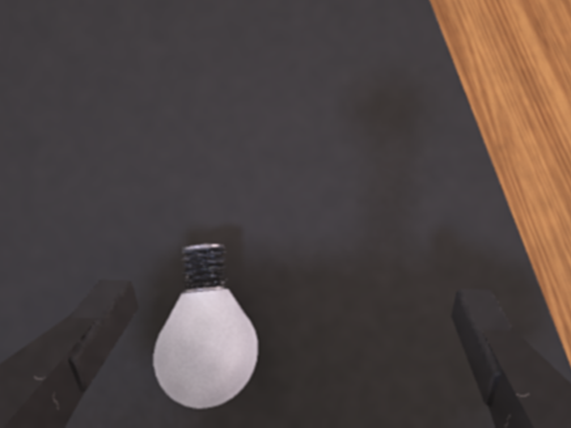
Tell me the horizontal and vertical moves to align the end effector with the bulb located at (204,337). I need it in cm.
left by 3.0, down by 2.0

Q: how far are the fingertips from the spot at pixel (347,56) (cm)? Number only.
12.9

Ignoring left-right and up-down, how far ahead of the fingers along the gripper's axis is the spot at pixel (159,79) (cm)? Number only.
10.0

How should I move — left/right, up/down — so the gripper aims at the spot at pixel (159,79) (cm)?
left by 7.2, up by 4.6

